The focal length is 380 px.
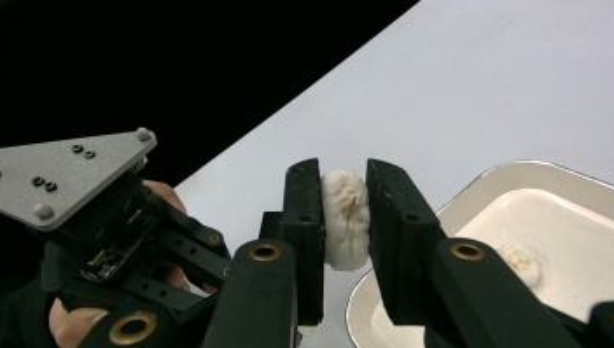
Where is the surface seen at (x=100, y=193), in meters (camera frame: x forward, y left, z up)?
(0.171, 0.093, -0.009)

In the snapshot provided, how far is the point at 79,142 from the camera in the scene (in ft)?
0.558

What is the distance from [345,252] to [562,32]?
0.341 meters

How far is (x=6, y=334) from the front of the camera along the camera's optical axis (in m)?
0.261

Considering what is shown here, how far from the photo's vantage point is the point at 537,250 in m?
0.200

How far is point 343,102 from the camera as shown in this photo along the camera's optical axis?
440 millimetres

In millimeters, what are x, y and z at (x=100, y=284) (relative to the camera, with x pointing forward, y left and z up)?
(184, 100, -53)

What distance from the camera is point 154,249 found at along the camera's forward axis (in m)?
0.206

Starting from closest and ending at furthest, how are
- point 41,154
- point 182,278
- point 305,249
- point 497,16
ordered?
point 305,249, point 41,154, point 182,278, point 497,16

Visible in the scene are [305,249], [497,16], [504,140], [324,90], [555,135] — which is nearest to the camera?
[305,249]

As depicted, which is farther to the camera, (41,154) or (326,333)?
(326,333)

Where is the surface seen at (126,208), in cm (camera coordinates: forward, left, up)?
(18.6, 8.8, -1.7)

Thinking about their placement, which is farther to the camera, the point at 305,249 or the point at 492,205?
the point at 492,205

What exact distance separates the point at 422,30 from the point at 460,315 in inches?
18.49

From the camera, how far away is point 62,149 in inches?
6.57

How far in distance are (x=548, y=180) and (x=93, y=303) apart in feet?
0.820

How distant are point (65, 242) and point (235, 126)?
0.974 metres

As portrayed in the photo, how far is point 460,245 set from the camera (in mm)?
72

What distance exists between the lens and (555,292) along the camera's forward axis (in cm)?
18.2

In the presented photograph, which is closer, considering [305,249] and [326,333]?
[305,249]

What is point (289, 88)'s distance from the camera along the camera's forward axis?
1.111 m

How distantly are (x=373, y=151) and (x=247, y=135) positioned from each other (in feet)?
0.725

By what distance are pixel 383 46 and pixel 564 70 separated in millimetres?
245
